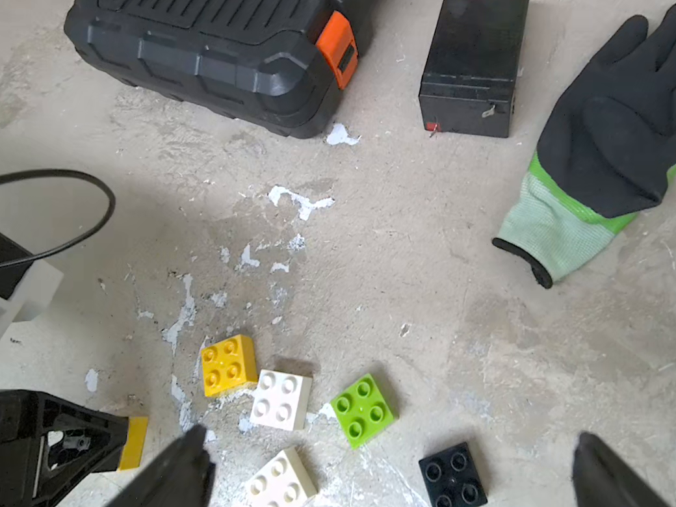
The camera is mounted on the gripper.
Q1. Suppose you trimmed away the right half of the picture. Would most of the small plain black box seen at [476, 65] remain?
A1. No

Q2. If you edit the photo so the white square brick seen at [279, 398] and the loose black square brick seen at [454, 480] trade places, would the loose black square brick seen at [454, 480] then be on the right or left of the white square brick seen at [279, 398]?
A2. Left

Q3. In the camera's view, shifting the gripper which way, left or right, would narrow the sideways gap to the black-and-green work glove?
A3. Right

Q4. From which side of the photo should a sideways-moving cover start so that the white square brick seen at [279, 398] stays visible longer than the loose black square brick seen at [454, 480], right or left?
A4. Right

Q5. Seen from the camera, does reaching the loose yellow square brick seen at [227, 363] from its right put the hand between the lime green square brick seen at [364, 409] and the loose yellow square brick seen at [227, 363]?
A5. Yes

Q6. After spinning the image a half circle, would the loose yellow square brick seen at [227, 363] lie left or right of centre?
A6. Right

